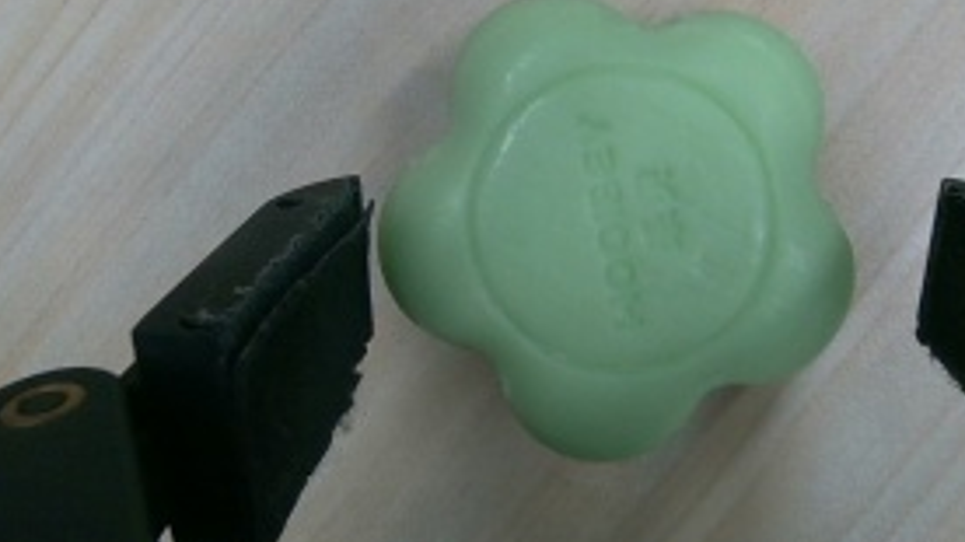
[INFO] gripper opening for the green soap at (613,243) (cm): 6
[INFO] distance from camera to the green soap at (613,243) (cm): 10
